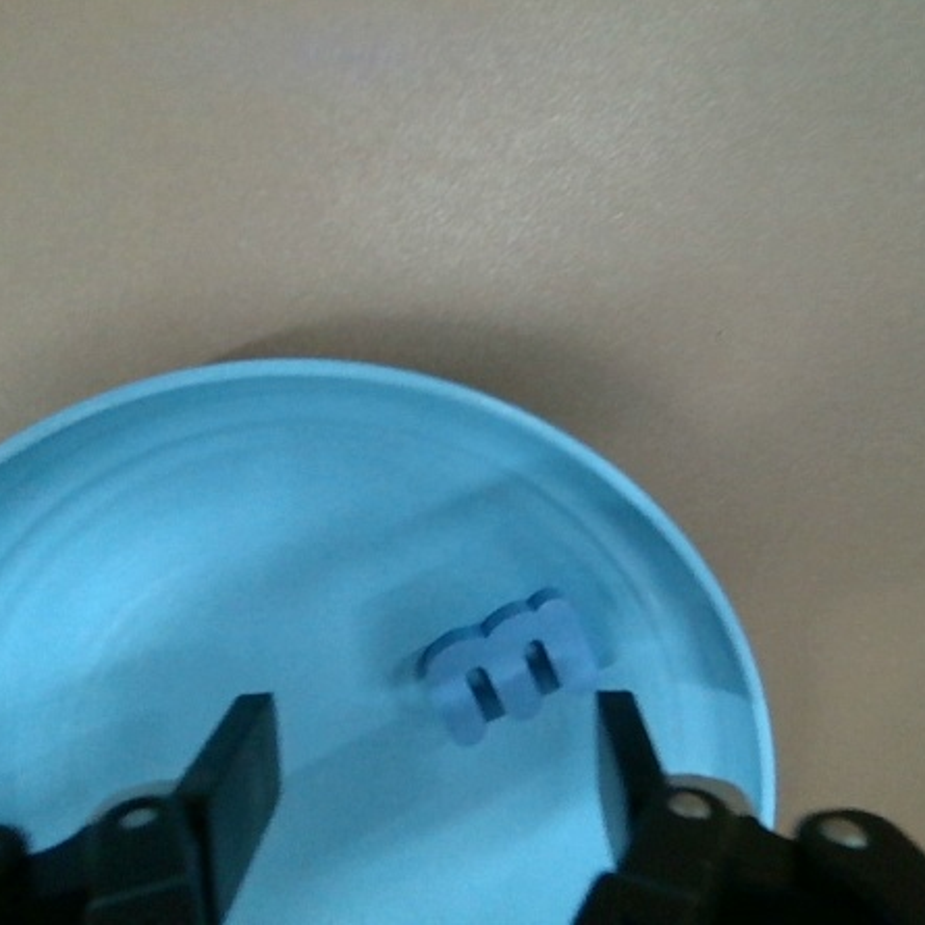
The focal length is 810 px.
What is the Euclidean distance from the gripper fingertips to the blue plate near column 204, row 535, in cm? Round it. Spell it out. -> Six centimetres
